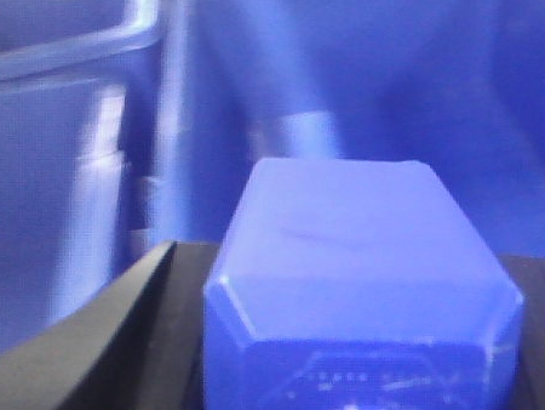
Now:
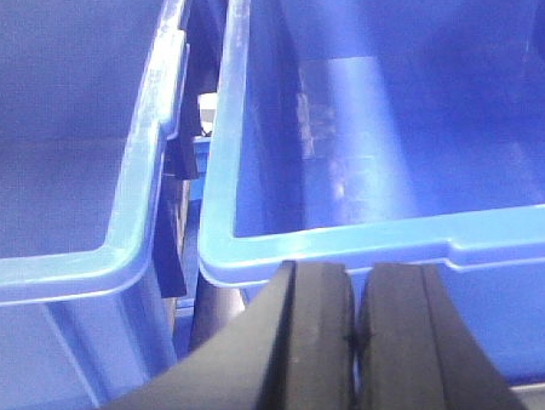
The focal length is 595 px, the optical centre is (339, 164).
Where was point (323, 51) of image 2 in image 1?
[275, 110]
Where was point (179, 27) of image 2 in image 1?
[118, 145]
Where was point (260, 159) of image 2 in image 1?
hidden
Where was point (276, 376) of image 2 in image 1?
on the gripper
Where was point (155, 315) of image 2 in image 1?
out of view
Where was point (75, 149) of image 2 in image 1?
[24, 251]
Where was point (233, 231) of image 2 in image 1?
out of view
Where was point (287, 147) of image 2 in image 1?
hidden
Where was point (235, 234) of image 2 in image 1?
out of view
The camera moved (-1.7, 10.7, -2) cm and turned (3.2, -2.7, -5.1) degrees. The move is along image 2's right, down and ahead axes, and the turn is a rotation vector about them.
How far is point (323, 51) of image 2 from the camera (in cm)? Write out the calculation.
Same point in image 1: (275, 110)
Lens distortion: small
Without the rotation = (275, 110) rotated by (-3.2, 2.7, 5.1) degrees = (307, 139)
Parallax in y = 139 − 51 = 88 px
Pixels from centre = 139 − 164 = -25 px
Depth = (focal length × move down − pixels from centre × move ahead) ÷ parallax = (595 × 10.7 − (-25) × (-2)) ÷ 88 = (6366.5 − 50) ÷ 88 = 6316.5 ÷ 88 = 71.8 cm
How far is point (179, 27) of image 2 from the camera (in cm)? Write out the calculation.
Same point in image 1: (118, 145)
Lens distortion: small
Without the rotation = (118, 145) rotated by (-3.2, 2.7, 5.1) degrees = (151, 160)
Parallax in y = 160 − 27 = 133 px
Pixels from centre = 160 − 164 = -4 px
Depth = (focal length × move down − pixels from centre × move ahead) ÷ parallax = (595 × 10.7 − (-4) × (-2)) ÷ 133 = (6366.5 − 8) ÷ 133 = 6358.5 ÷ 133 = 47.8 cm
